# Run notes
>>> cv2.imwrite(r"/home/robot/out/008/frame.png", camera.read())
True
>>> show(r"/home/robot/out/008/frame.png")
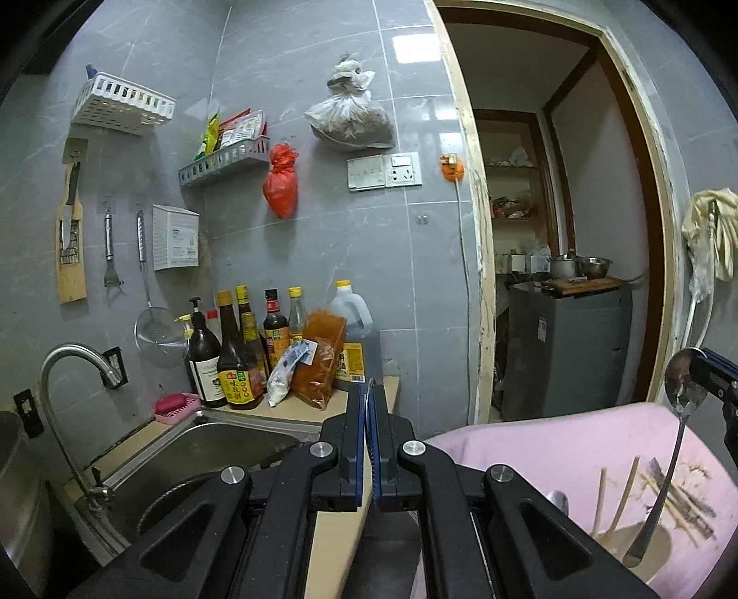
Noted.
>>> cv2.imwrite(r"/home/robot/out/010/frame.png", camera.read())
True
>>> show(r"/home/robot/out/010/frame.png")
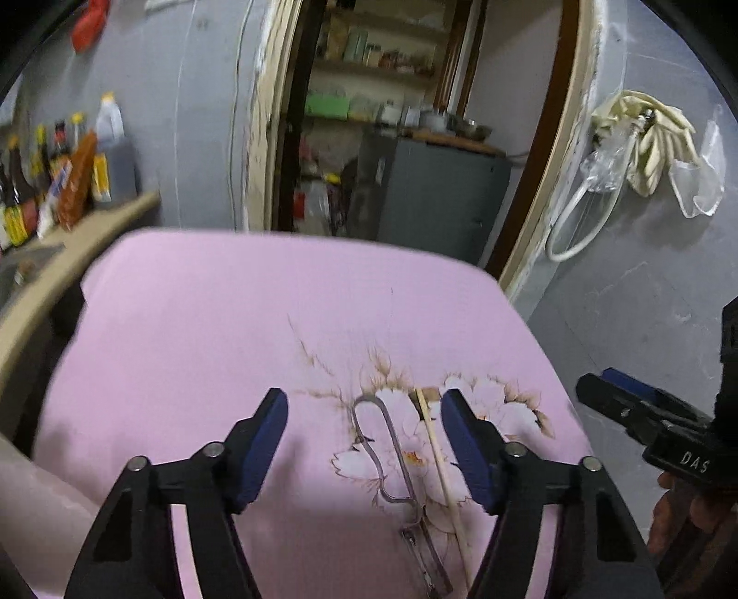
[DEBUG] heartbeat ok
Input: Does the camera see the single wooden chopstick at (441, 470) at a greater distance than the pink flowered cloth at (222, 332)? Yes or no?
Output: no
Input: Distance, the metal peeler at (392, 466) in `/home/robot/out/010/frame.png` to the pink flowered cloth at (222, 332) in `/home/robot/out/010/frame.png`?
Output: around 6.7 inches
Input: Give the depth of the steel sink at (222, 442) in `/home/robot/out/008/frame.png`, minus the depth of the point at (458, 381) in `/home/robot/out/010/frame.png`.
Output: 11.1 inches
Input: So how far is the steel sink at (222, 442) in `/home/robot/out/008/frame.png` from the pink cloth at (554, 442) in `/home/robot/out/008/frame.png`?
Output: around 24.9 inches
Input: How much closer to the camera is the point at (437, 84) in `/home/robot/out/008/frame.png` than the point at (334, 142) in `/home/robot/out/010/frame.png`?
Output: 40.5 inches
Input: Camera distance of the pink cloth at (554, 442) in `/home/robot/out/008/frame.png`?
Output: around 13.5 inches
